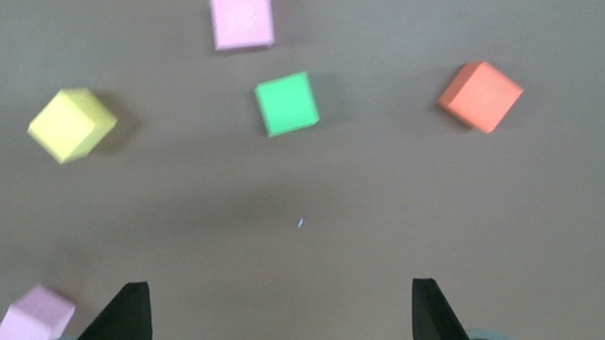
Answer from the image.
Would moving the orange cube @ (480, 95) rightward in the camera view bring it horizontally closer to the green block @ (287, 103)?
no
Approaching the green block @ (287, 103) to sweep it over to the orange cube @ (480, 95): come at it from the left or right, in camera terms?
left
